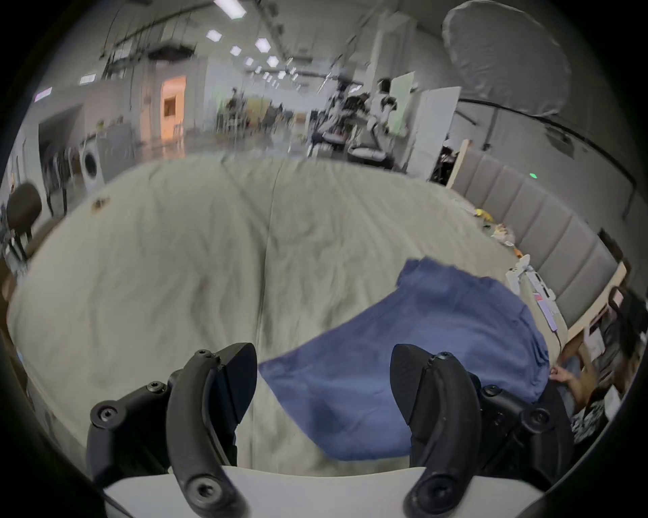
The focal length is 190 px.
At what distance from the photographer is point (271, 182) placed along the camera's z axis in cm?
57.4

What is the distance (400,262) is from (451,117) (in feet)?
9.44

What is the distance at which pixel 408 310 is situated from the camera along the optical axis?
0.915ft

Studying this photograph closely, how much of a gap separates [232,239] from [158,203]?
315 millimetres

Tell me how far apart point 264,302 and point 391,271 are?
23.8 cm

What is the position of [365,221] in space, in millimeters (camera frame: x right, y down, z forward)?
(106, -100, 486)

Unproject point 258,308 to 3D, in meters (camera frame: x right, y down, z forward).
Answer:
(-0.087, 0.065, 0.239)

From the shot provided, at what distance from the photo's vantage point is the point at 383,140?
2.48 m

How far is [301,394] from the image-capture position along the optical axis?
0.17 meters

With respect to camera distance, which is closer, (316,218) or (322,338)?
(322,338)

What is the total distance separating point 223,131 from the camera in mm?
4308

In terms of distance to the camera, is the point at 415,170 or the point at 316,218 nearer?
the point at 316,218

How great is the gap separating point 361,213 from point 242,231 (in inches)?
12.48

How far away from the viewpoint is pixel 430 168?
239.7 cm

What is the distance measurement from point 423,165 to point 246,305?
3.34m

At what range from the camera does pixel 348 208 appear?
523mm

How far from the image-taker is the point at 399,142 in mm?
3520

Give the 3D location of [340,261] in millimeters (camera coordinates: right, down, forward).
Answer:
(29, 3, 347)

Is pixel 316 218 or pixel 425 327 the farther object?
pixel 316 218

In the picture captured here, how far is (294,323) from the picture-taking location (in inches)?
9.24

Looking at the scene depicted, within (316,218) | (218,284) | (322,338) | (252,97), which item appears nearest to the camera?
(322,338)

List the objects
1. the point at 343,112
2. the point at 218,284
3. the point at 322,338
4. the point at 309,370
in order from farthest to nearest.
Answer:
the point at 343,112, the point at 218,284, the point at 322,338, the point at 309,370

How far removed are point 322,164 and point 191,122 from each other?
6.92 metres
